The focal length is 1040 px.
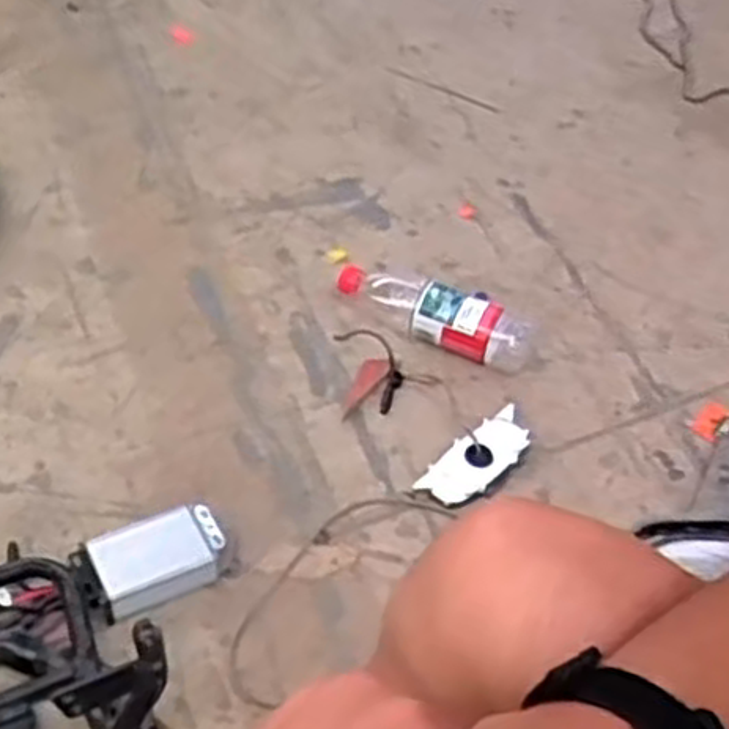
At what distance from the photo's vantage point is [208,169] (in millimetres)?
1337

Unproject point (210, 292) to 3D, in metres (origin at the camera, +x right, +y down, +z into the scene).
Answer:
(-0.175, -0.082, 1.179)

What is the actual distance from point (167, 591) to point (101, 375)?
0.29 metres

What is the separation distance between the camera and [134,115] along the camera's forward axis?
4.608ft

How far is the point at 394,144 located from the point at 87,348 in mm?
531

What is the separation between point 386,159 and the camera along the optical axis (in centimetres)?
138.8

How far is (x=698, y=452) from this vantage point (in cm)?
108.2

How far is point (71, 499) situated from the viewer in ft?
3.18

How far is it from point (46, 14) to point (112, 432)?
2.686ft

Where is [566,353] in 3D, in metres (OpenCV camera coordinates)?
(0.224, -0.012, 1.156)

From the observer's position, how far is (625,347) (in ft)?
3.86

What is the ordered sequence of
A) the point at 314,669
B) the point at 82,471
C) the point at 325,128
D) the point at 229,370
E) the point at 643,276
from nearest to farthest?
the point at 314,669 → the point at 82,471 → the point at 229,370 → the point at 643,276 → the point at 325,128

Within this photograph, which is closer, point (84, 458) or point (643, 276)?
point (84, 458)

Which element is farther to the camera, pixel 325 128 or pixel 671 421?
pixel 325 128

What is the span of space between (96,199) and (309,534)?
56.1 cm

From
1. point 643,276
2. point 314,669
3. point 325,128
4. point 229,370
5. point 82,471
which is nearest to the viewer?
point 314,669

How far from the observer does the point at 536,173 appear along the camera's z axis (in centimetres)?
138.5

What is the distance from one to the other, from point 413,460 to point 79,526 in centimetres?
32.6

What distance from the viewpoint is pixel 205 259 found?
1221 mm

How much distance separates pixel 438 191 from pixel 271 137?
0.24 meters

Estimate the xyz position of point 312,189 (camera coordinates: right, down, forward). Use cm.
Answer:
(-6.6, -22.3, 133.4)

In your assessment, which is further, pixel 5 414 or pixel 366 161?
pixel 366 161

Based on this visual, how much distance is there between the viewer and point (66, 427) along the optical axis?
103.1cm
